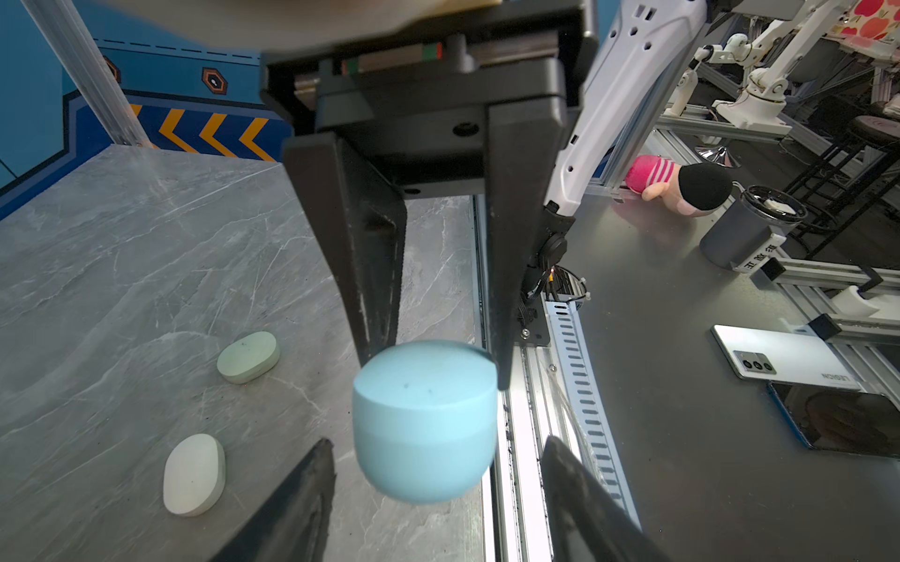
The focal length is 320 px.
If a slot were just wide enough for the light blue charging case at (x=426, y=387) to pass through, could the grey metal cylinder at (x=754, y=221) pass through it too?
Answer: no
Which would need the smaller protective sleeve, the grey metal cylinder at (x=754, y=221) or the light blue charging case at (x=426, y=387)?
Answer: the light blue charging case
